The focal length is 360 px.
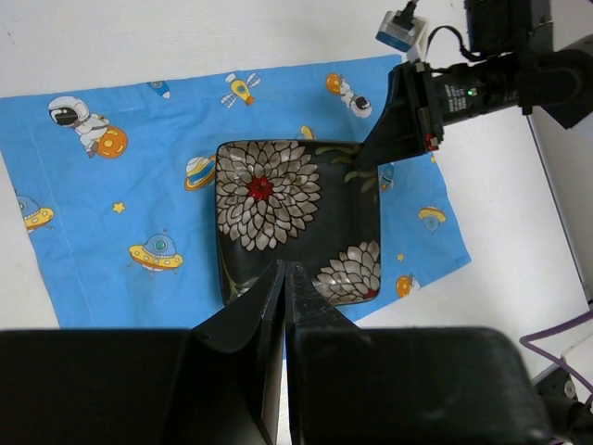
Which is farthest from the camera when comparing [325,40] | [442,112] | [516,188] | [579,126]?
[516,188]

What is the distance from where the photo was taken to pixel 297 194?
44.0 centimetres

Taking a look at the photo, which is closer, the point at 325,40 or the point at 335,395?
the point at 335,395

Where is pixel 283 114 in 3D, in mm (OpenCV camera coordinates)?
(-20, -151, 485)

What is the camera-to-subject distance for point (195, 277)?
40.6cm

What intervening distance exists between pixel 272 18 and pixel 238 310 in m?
0.518

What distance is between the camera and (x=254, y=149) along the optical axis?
1.411 feet

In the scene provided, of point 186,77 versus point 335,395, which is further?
point 186,77

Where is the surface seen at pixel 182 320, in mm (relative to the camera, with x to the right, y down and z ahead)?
(-128, 101, 396)

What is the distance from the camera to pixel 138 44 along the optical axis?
421 millimetres

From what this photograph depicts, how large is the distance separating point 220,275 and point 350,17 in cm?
44.7

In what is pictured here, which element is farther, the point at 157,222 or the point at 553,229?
the point at 553,229

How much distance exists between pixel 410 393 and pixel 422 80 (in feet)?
1.343

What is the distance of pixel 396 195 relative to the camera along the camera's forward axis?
0.543 meters

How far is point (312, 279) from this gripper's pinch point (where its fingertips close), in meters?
0.293

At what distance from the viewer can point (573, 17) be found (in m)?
0.664

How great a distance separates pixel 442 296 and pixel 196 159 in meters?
0.408

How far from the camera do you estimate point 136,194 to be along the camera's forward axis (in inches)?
15.51

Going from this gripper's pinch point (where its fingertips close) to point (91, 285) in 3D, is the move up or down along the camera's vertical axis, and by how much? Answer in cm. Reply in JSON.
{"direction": "down", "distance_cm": 4.2}

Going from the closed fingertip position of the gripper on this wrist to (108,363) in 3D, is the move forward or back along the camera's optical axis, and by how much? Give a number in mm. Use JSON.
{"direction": "back", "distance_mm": 118}

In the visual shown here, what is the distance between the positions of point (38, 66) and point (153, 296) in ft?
0.880

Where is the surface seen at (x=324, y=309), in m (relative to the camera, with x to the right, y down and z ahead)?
(0.007, 0.021, 0.092)

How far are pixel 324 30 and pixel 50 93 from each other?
37.3cm

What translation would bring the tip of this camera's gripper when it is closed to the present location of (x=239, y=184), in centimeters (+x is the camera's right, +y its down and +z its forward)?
(-6.3, -6.7, 27.1)

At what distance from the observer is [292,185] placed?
0.439 metres

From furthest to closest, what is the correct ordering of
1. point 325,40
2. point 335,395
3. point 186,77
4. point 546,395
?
point 546,395 → point 325,40 → point 186,77 → point 335,395

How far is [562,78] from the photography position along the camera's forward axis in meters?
0.320
